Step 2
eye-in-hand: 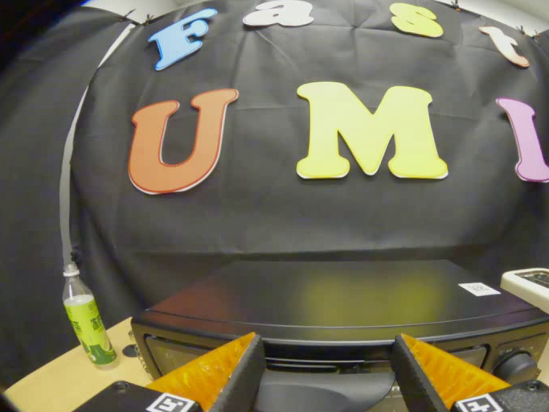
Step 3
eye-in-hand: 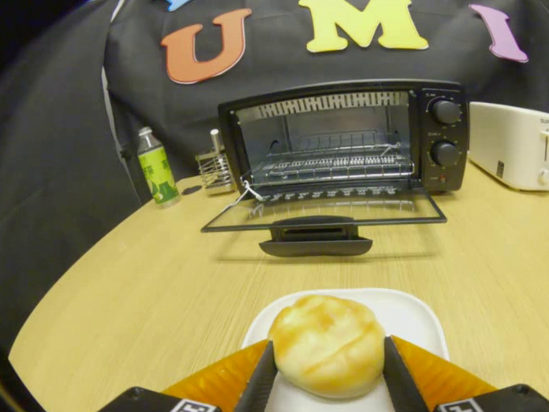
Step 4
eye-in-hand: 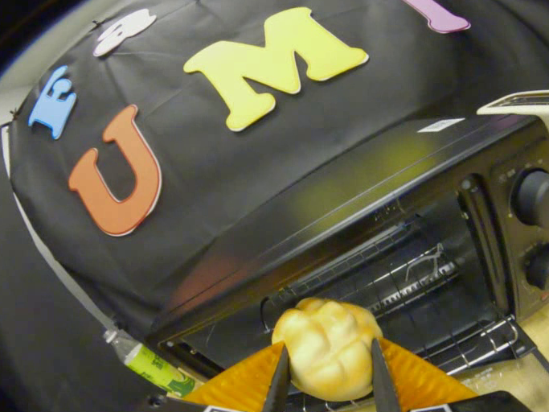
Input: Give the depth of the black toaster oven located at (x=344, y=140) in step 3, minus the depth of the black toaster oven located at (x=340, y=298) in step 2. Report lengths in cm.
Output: 34.1 cm
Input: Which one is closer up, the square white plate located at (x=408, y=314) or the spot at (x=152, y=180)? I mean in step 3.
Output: The square white plate located at (x=408, y=314)
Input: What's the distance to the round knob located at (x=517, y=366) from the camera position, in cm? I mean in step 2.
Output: 8.3 cm
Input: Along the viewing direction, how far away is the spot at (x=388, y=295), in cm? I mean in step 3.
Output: 17.4 cm
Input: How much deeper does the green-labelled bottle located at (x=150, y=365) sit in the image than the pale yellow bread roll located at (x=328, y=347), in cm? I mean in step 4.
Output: 20.9 cm
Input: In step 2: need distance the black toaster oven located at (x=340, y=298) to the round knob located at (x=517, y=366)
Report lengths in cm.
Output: 15.8 cm
